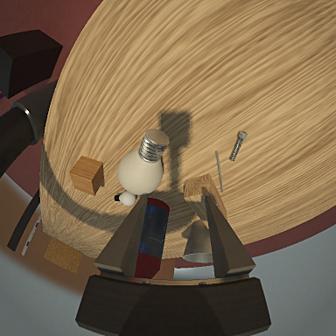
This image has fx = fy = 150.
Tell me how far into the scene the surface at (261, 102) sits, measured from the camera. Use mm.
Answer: 127
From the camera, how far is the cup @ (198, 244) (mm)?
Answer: 249
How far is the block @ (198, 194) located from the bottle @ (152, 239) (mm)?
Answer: 101
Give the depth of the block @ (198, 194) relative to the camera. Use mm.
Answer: 191
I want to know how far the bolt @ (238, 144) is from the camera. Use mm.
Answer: 160
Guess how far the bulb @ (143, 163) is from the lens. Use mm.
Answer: 154
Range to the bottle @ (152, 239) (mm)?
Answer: 215
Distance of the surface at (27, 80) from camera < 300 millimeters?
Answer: nope
